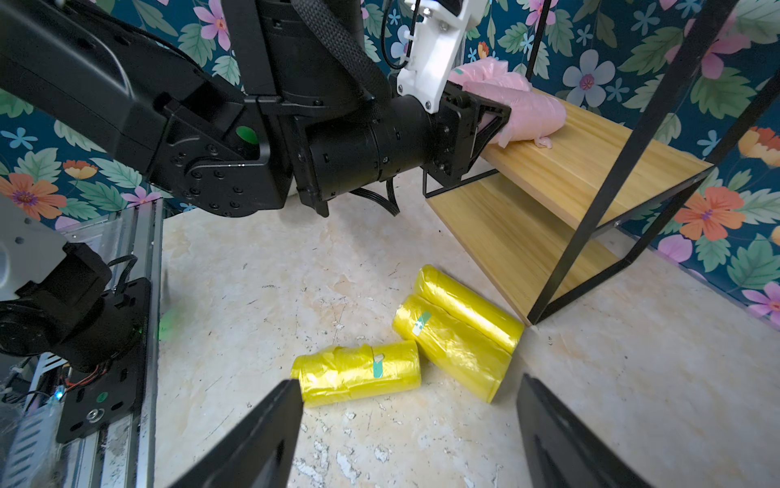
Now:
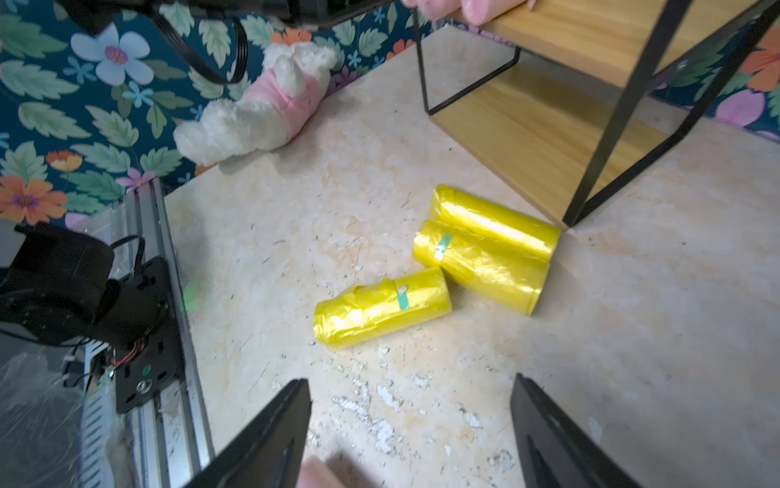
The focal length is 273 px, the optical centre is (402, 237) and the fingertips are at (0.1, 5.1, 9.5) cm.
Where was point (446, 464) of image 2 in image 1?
out of view
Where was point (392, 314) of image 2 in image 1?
[365, 381]
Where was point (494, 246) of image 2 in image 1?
[466, 331]
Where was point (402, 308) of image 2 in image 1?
[376, 376]
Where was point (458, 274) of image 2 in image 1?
[431, 351]
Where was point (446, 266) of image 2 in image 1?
[421, 342]
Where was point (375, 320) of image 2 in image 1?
[349, 384]
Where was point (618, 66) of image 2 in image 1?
[572, 213]
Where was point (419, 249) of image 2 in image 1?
[399, 321]
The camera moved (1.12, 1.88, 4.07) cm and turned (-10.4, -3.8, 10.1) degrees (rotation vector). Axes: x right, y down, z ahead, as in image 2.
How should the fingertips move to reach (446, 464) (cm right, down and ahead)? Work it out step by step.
Match in image 1: out of view, so can't triangulate
Depth ~ 23.5 cm
Right of the camera ~ 3.7 cm
Down from the camera ~ 18.3 cm
From the fingertips = (right, down, depth) - fingertips = (3.7, 18.3, 23.5) - (0.1, 5.1, 9.5) = (3.6, 13.2, 14.0) cm
Is that point where the fingertips would close? no
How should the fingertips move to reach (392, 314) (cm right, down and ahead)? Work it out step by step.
Match in image 1: (365, 381)
Lens distortion: small, but non-square pixels can throw off triangulation
Depth ~ 26.7 cm
Right of the camera ~ -1.0 cm
Down from the camera ~ 7.0 cm
From the fingertips = (right, down, depth) - fingertips = (-1.0, 7.0, 26.7) - (0.1, 5.1, 9.5) = (-1.1, 1.9, 17.2) cm
Is that point where the fingertips would close? no
